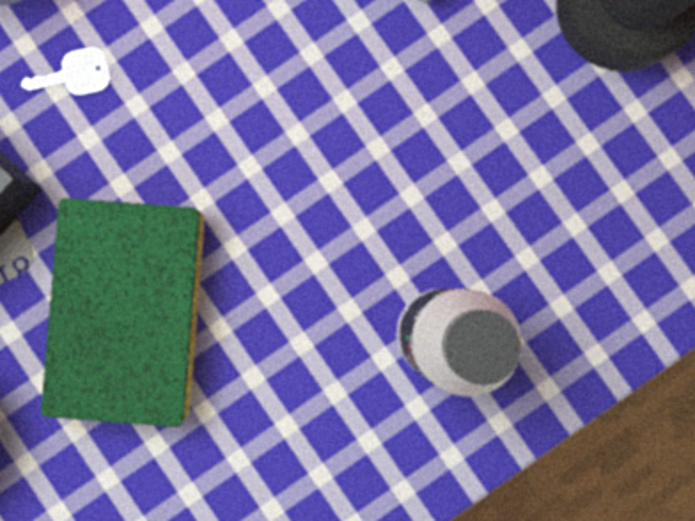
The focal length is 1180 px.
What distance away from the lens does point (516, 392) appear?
0.610 metres

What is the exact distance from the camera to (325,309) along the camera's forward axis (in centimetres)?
60.7

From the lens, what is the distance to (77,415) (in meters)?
0.564

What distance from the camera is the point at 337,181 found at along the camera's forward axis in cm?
60.8

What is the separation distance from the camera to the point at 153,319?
0.567m

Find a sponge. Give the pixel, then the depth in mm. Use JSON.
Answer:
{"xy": [123, 312], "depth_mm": 566}

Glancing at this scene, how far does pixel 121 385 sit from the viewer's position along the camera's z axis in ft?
1.854

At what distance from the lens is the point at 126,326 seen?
22.28 inches

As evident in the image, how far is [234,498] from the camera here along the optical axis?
0.602 metres
